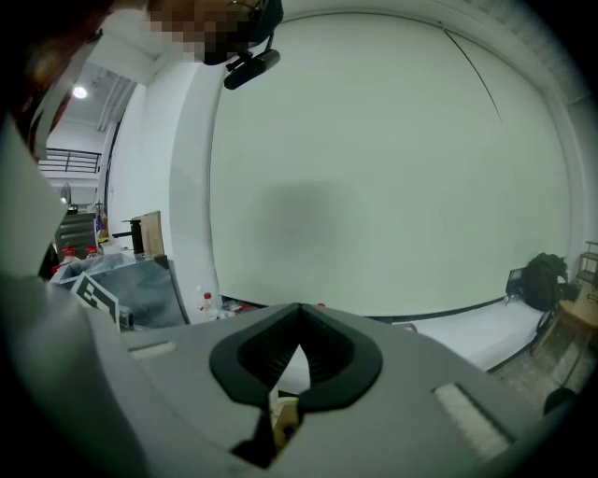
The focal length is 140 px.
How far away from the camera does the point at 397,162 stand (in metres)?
0.442

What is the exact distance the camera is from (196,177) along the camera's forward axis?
598 millimetres

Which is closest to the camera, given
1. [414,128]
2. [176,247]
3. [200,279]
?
[414,128]

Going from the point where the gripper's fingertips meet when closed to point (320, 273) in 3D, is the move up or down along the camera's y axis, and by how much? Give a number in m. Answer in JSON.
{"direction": "down", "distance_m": 0.095}

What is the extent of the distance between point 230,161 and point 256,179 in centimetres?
20.1

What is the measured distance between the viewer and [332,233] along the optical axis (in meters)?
0.535

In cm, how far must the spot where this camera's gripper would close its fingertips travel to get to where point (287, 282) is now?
52.4

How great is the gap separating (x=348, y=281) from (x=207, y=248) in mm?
725

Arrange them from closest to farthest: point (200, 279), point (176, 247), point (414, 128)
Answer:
point (414, 128)
point (176, 247)
point (200, 279)

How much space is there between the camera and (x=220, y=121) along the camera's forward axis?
1.980 ft

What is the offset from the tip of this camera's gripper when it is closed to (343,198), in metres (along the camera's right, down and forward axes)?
(0.165, -0.200, 0.403)

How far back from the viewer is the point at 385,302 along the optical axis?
0.509 metres

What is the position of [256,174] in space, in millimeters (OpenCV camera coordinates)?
(-202, -283, 583)

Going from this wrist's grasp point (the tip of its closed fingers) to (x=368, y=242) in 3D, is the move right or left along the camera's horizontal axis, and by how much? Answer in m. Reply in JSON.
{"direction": "right", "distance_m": 0.261}

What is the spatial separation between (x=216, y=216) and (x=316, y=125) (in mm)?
643

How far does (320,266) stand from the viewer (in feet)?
1.840

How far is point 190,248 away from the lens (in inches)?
22.88

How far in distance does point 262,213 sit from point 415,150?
692 millimetres

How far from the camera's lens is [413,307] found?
0.478m

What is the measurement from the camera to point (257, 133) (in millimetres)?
560

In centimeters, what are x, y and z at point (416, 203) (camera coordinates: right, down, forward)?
(43.7, -12.7, 44.2)

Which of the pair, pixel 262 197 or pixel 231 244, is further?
pixel 231 244

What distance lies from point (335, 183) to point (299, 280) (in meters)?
0.425

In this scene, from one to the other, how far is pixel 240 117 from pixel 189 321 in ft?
3.557

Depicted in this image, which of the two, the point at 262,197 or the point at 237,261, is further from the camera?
the point at 237,261

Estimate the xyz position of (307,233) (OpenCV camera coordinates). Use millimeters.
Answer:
(25, -13, 558)

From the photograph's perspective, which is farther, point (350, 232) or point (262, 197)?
point (262, 197)
